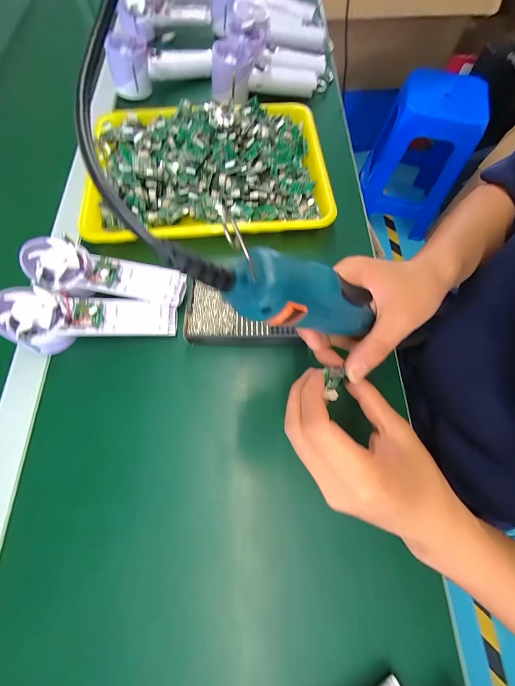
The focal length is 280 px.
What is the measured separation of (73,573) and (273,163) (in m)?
0.61

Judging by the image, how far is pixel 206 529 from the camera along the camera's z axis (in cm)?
44.5

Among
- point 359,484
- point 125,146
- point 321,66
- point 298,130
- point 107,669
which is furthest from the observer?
point 321,66

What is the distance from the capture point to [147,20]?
19.52 inches

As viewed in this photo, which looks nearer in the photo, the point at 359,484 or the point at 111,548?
the point at 359,484

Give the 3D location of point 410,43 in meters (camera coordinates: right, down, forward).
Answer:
(0.564, -1.109, 1.018)

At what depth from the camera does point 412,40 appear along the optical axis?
1012 mm

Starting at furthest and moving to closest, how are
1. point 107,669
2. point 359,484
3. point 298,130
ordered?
point 298,130, point 107,669, point 359,484

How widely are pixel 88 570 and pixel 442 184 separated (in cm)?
143.1

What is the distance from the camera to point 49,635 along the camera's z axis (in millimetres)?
312

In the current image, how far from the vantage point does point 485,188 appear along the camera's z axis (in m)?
0.31

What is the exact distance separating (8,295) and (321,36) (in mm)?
701

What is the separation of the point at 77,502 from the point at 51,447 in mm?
102

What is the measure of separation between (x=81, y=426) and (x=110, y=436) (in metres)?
0.05

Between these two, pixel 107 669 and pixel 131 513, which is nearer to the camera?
pixel 107 669

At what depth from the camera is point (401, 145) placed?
97.9cm

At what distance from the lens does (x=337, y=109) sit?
49.5 cm

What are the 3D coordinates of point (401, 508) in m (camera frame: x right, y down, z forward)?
(0.090, 0.104, 0.174)

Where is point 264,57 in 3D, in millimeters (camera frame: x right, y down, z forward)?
(10, -456, 439)

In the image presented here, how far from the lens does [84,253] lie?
12.83 inches

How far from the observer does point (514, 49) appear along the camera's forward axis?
928mm

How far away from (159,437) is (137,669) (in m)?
0.29

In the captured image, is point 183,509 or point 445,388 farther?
point 183,509
